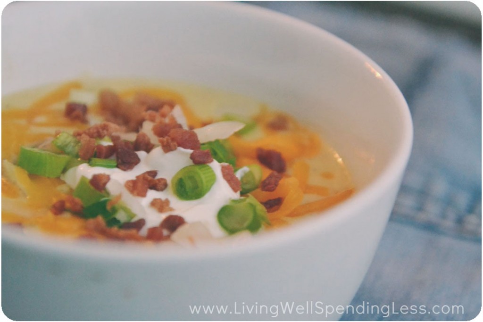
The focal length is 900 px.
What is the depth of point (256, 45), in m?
0.32
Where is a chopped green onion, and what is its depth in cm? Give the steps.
Location: (42, 161)
Endpoints: (18, 157), (64, 166)
Apparent size = sqrt((64 - 18)**2 + (166 - 157)**2) = 47 px
True size ~ 1.4 cm
Distance = focal length * true size / apparent size = 900 * 1.4 / 47 = 26.8 cm
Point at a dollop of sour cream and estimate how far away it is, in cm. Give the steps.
Location: (167, 172)
Endpoints: (67, 171), (239, 197)
Apparent size = sqrt((239 - 67)**2 + (197 - 171)**2) = 174 px
True size ~ 4.8 cm
Distance = focal length * true size / apparent size = 900 * 4.8 / 174 = 24.8 cm
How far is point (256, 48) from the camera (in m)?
0.32
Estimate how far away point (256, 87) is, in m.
0.33
